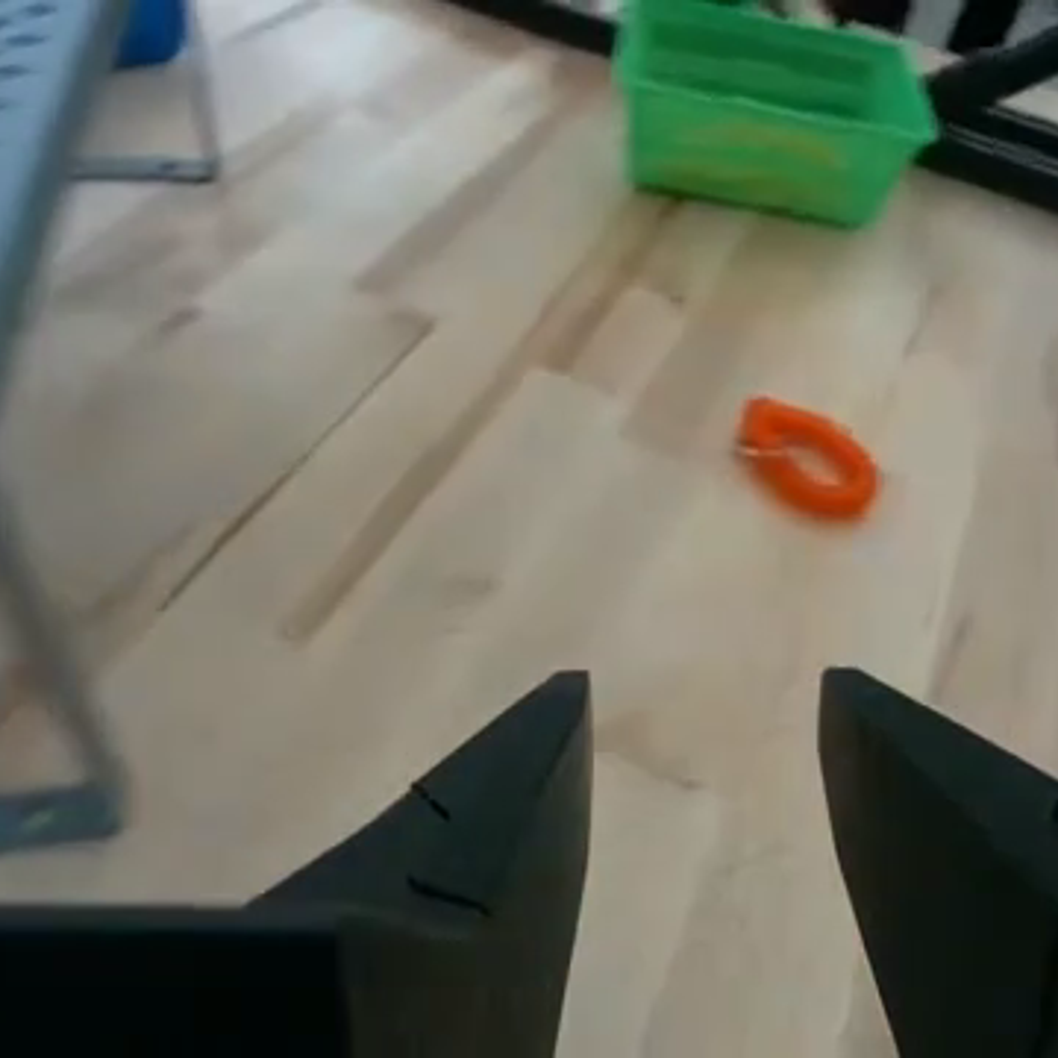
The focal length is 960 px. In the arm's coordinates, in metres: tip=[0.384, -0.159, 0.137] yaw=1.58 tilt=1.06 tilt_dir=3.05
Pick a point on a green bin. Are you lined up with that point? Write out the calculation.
Green bin: at (783, 121)
Going straight down, the gripper lands at: (556, 1028)
Error right in the image ≈ 0.079 m
Error up in the image ≈ 0.372 m
Image right, in the arm's axes = (cos(yaw), sin(yaw)) = (cos(1.58), sin(1.58)) = (-0.009, 1.000)
Image up, in the arm's axes = (-sin(yaw), cos(yaw)) = (-1.000, -0.009)
Move = error right × image right + error up × image up = 0.079 × (-0.009, 1.000) + 0.372 × (-1.000, -0.009) = (-0.373, 0.076) m
New position = tip + move = (0.384, -0.159) + (-0.373, 0.076) = (0.011, -0.083) m
Length of the move = √((-0.373)² + 0.076²) = 0.381 m
Lined up (within 0.02 m)? 0.381 ≥ 0.02, so no
